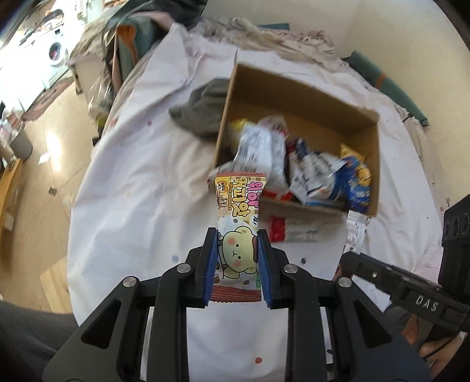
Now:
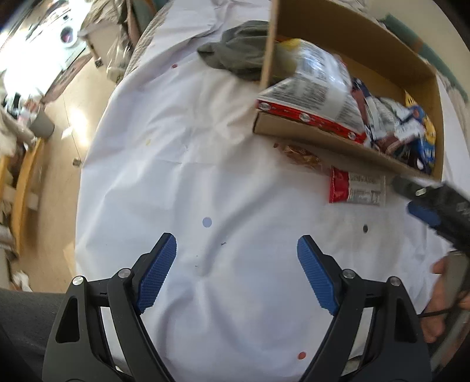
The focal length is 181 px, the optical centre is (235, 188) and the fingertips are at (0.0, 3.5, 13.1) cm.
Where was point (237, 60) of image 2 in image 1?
[200, 126]
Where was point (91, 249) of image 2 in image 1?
[86, 276]
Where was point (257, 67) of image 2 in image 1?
[215, 132]
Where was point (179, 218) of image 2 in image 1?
[154, 255]
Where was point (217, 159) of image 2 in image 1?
[181, 212]
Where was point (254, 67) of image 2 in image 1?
[213, 132]
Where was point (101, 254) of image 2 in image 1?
[94, 281]
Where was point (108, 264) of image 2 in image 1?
[100, 289]
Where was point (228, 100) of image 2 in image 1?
[191, 161]
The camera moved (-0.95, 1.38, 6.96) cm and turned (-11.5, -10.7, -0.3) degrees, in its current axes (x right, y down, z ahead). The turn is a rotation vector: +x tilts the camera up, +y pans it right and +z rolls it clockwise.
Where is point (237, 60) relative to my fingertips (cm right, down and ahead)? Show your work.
Same point in image 1: (200, 126)
Lens distortion: too large to triangulate
Depth by eye ~ 21.8 cm
Right of the camera ~ 0.3 cm
Down from the camera ~ -18.7 cm
Offset = (right, down, depth) - fingertips = (0.3, -18.7, 21.8) - (0.0, 3.5, 13.1) = (0.3, -22.2, 8.7) cm
Is that point where the fingertips would close? no
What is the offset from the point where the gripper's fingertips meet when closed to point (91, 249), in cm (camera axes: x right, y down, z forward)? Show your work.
Same point in image 1: (86, 276)
Lens distortion: too large to triangulate
Depth by eye ~ 14.8 cm
Right of the camera ~ -16.4 cm
Down from the camera ~ 6.9 cm
Offset = (right, down, depth) - fingertips = (-16.4, 6.9, 14.8) - (0.0, 3.5, 13.1) = (-16.4, 3.4, 1.7) cm
Is that point where the fingertips would close? no
